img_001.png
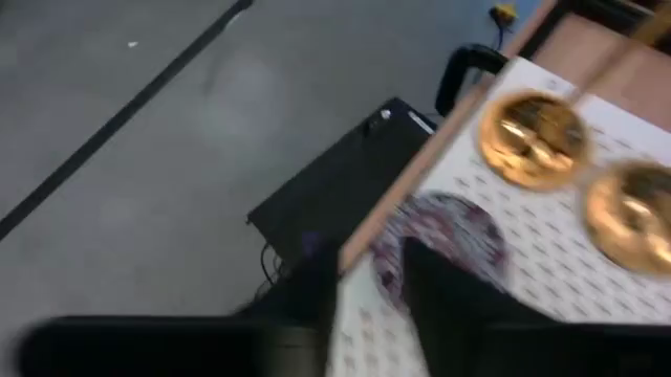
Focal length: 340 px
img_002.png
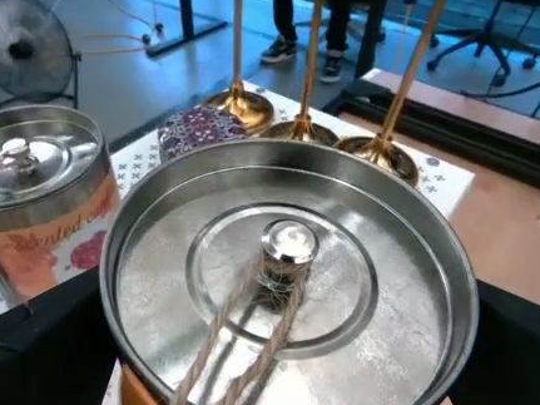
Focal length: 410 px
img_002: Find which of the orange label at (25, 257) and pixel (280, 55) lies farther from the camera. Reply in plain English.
Seen from the camera, of the orange label at (25, 257) and pixel (280, 55) the further one is pixel (280, 55).
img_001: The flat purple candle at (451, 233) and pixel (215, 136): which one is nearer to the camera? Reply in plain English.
Measured from the camera, the closer of the flat purple candle at (451, 233) and pixel (215, 136) is the flat purple candle at (451, 233).
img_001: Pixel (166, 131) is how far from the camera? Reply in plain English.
The camera's distance to pixel (166, 131) comes out to 138.4 cm.
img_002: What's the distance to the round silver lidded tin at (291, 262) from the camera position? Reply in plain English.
The z-distance from the camera to the round silver lidded tin at (291, 262) is 8.7 cm.
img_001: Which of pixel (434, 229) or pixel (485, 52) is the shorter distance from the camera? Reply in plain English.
When pixel (434, 229) and pixel (485, 52) are compared by distance to the camera, the closer is pixel (434, 229).
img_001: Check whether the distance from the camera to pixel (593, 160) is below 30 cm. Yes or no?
yes
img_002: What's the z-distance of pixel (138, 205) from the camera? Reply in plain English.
Relative to the camera, pixel (138, 205) sits at a depth of 9.9 cm.
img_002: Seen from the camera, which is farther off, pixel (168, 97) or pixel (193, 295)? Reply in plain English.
Between pixel (168, 97) and pixel (193, 295), the greater distance from the camera belongs to pixel (168, 97).
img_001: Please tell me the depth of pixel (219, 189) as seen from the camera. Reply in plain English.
Pixel (219, 189) sits 128.0 cm from the camera.
